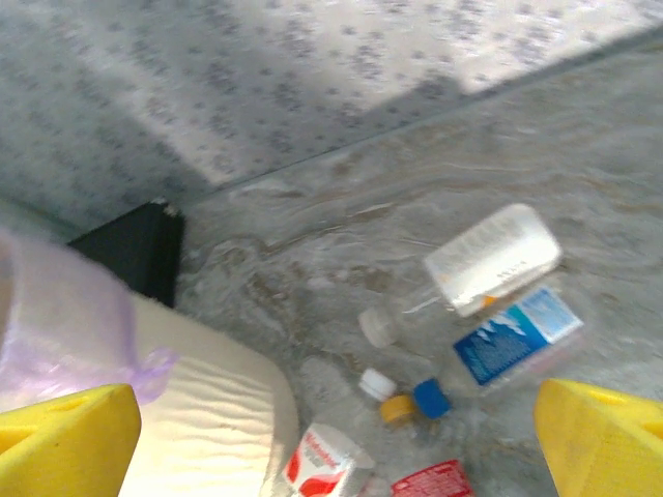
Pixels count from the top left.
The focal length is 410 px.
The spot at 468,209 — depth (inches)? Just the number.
17.4

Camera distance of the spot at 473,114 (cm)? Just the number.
49.3

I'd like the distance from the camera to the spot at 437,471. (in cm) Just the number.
30.1

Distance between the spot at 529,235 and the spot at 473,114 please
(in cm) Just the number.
22.2

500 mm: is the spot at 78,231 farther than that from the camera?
yep

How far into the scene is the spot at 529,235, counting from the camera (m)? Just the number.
0.334

